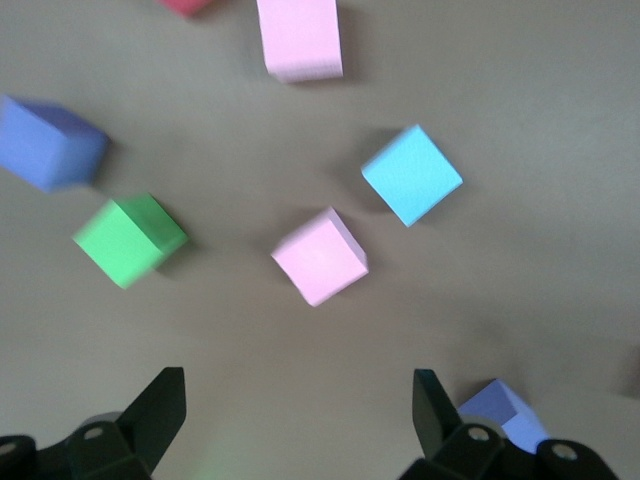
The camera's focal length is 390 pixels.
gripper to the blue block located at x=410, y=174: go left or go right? I'd say right.
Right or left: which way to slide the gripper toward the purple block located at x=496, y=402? Hmm, right.
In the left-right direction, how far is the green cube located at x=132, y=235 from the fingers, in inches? Approximately 6.6 inches left.
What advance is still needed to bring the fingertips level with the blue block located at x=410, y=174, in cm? Around 16.8 centimetres to go.
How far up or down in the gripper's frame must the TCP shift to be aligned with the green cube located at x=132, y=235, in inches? In the gripper's frame, the vertical correction needed to align with the green cube located at x=132, y=235 is 2.1 inches up.
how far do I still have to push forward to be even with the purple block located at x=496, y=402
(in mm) About 237 millimetres, forward only.
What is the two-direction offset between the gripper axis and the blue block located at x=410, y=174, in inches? The in-plane displacement from the gripper axis to the blue block located at x=410, y=174 amounts to 3.3 inches right and 4.2 inches up.
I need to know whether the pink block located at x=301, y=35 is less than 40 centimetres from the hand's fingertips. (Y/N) Y
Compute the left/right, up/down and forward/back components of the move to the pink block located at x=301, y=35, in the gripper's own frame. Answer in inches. Move 0.3 inches left, 8.4 inches up and 6.2 inches forward.
